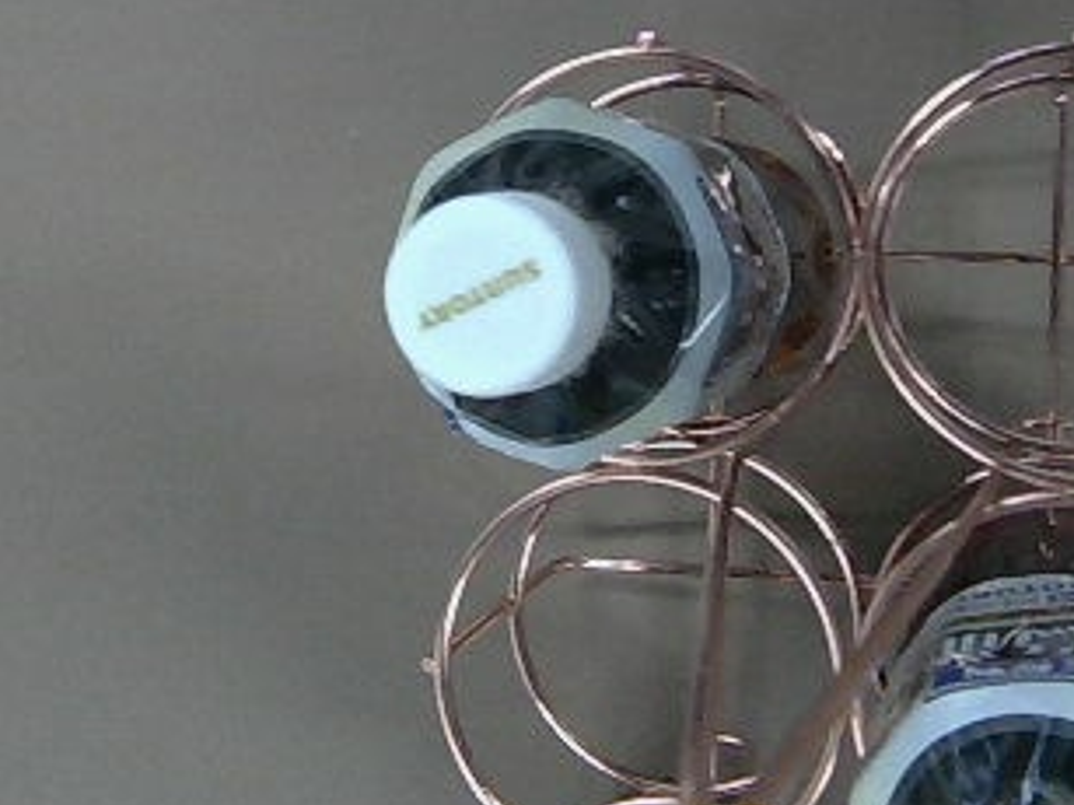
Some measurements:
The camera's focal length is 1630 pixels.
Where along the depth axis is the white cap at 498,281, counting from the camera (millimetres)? 261 millimetres
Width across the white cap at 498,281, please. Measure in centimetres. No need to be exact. 4 centimetres
